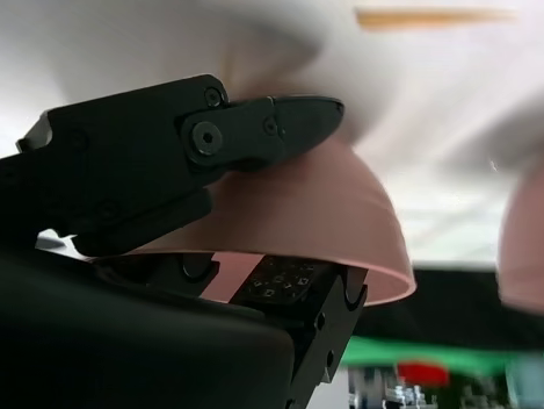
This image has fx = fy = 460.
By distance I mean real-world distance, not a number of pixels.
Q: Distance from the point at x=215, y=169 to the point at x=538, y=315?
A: approximately 94.3 centimetres
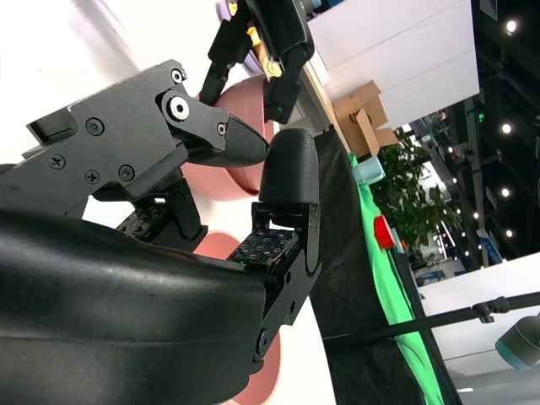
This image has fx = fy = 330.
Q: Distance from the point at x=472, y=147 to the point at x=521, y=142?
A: approximately 52.7 centimetres
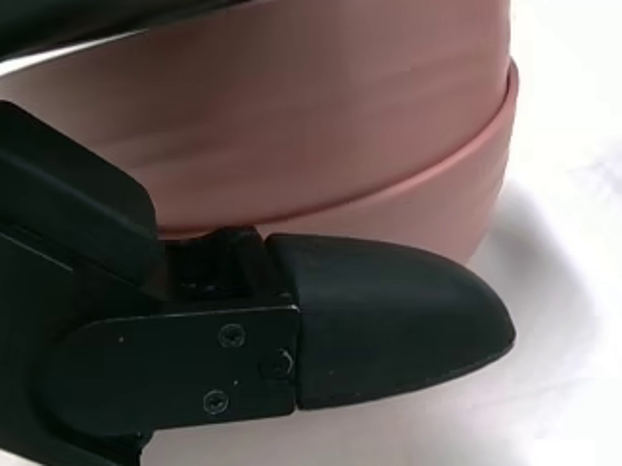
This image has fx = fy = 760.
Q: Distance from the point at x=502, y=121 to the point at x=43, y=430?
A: approximately 10.3 centimetres
